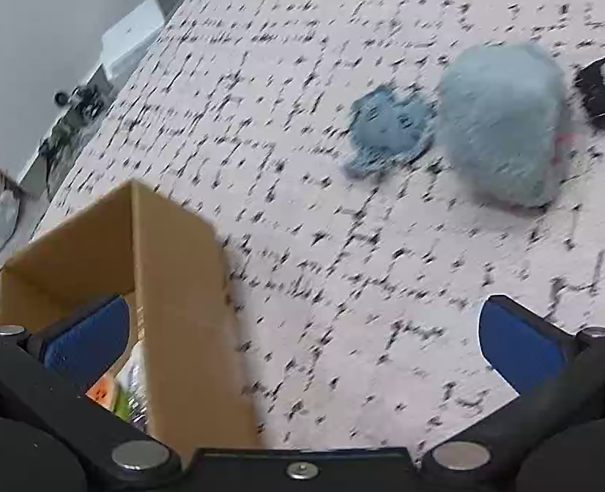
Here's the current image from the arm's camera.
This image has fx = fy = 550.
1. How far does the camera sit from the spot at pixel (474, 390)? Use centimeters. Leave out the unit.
26.5
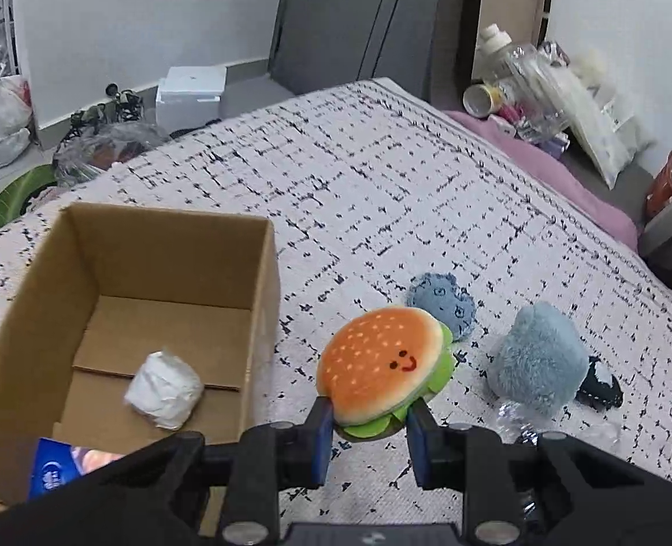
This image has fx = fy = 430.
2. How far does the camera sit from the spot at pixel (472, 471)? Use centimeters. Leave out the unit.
7.6
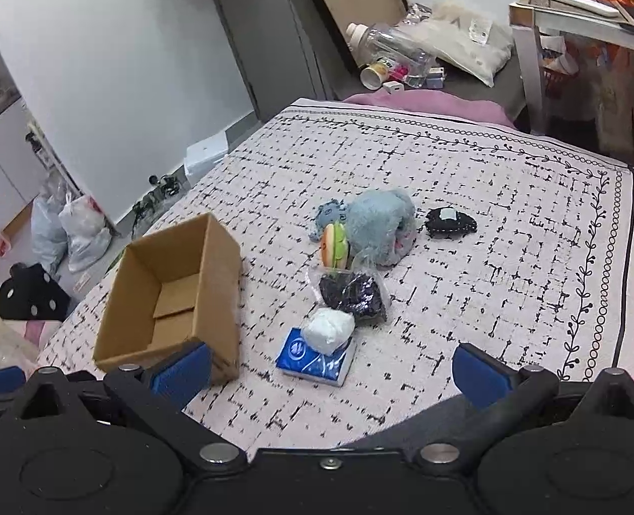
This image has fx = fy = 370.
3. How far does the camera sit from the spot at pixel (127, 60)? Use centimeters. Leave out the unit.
126.8
